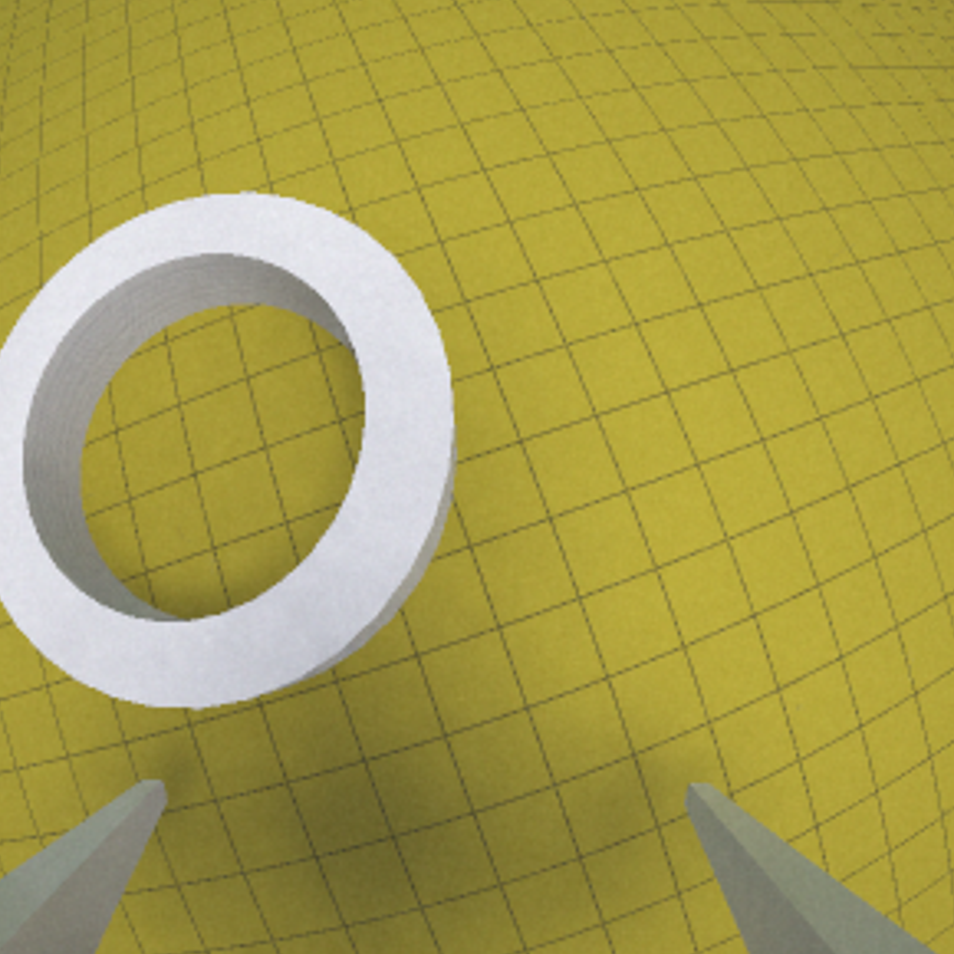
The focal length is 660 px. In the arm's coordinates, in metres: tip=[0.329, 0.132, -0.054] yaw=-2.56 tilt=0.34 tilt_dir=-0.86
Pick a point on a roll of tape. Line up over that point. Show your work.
Roll of tape: at (74, 379)
Going straight down, the gripper lands at: (429, 784)
Offset right in the picture ≈ -0.082 m
Offset up in the picture ≈ 0.087 m
Picture right, in the arm's axes = (cos(yaw), sin(yaw)) = (cos(-2.56), sin(-2.56)) = (-0.836, -0.549)
Picture up, in the arm's axes = (-sin(yaw), cos(yaw)) = (0.549, -0.836)
Move = offset right × picture right + offset up × picture up = -0.082 × (-0.836, -0.549) + 0.087 × (0.549, -0.836) = (0.116, -0.028) m
Goal = tip + move = (0.329, 0.132) + (0.116, -0.028) = (0.445, 0.104) m
Length of the move = √(0.116² + (-0.028)²) = 0.119 m
Already lined up (within 0.02 m)? 0.119 ≥ 0.02, so no
